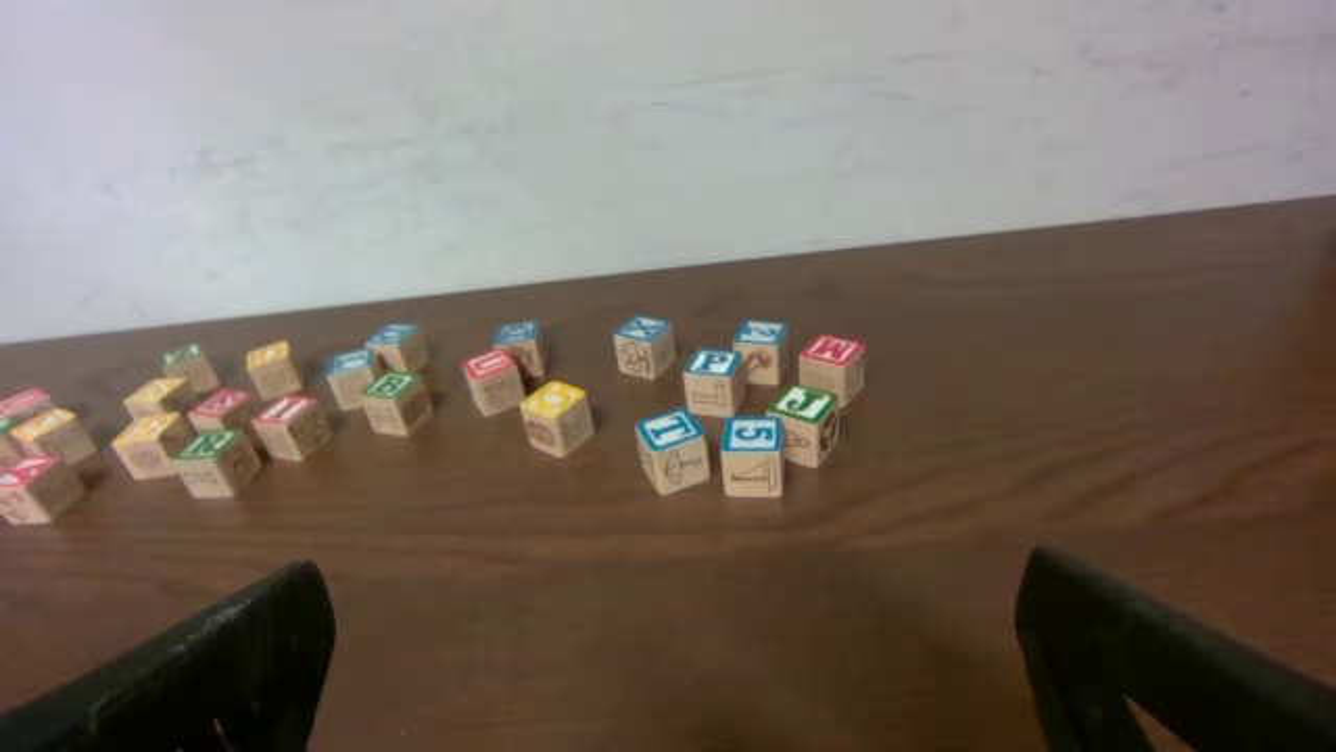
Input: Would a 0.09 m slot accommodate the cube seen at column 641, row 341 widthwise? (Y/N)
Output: Y
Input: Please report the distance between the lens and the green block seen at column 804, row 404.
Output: 0.364 m
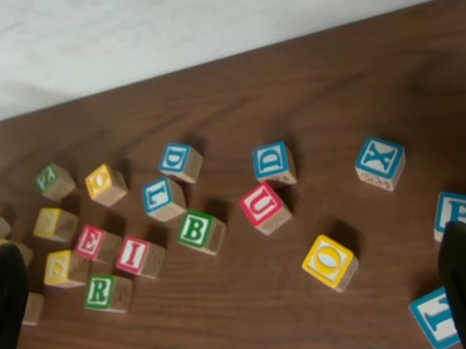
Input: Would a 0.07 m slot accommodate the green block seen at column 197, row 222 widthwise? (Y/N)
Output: Y
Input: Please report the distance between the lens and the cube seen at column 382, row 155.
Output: 0.324 m
